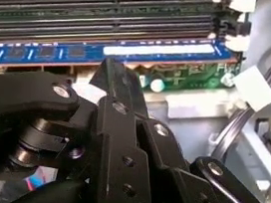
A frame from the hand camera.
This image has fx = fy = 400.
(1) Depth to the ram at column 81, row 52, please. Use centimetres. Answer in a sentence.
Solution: The ram at column 81, row 52 is at a depth of 19.2 cm.
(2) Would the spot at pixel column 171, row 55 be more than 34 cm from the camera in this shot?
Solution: No.
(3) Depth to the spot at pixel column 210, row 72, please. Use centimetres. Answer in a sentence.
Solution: The spot at pixel column 210, row 72 appears at a camera distance of 23.5 cm.
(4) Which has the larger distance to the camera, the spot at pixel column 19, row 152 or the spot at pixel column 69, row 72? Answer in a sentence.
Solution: Of the spot at pixel column 19, row 152 and the spot at pixel column 69, row 72, the camera is farther from the spot at pixel column 69, row 72.
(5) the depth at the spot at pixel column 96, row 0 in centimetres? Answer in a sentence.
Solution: The depth at the spot at pixel column 96, row 0 is 20.0 cm.
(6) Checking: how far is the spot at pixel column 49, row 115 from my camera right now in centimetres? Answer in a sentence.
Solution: The spot at pixel column 49, row 115 appears at a camera distance of 10.4 cm.
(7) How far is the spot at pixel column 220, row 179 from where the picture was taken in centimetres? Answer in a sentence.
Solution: From where the picture was taken, the spot at pixel column 220, row 179 is about 11.6 cm away.
